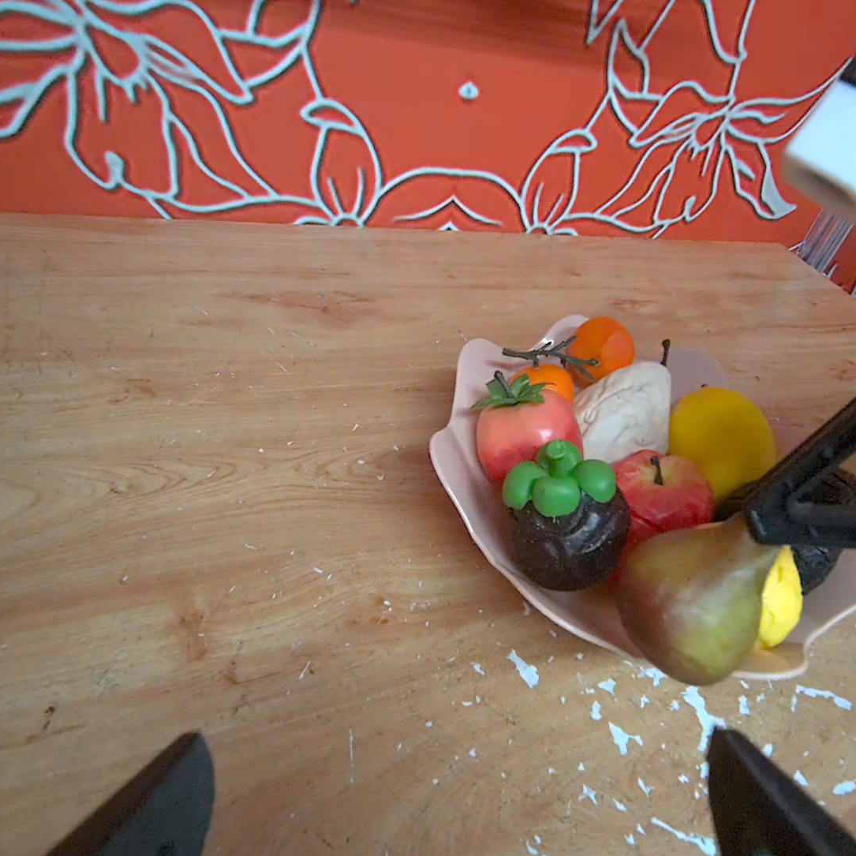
Would a student be correct in claiming the camera is closer to the brown-yellow pear than to the apple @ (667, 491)?
yes
From the camera's view, which way would the apple have to be slid to move it toward the gripper, right or left?
left
